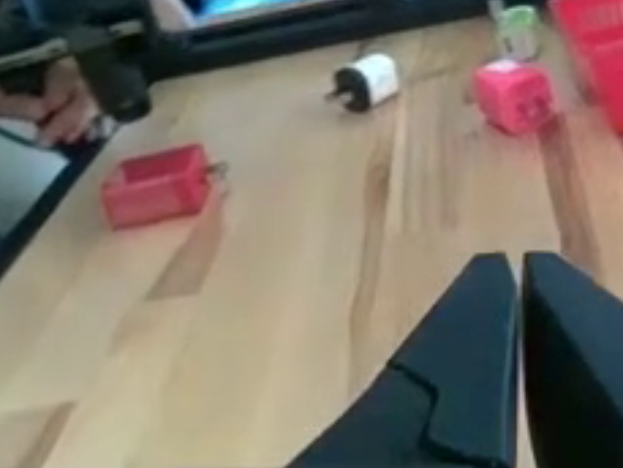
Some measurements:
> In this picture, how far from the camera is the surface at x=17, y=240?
57.9 cm.
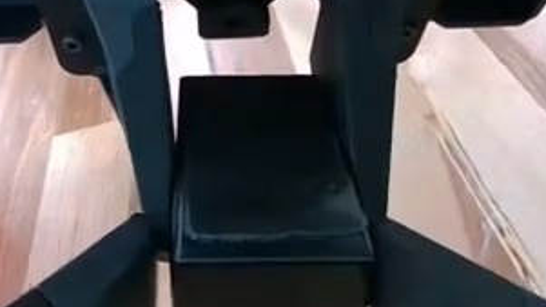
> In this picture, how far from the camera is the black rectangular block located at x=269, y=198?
10.8 cm.
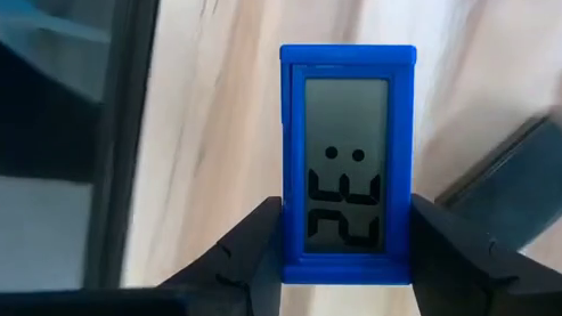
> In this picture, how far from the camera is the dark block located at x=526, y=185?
13.6 cm.
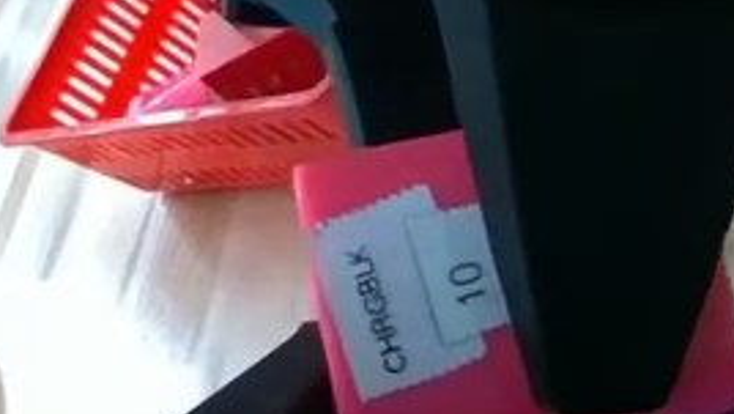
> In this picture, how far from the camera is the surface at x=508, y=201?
7.1 cm.
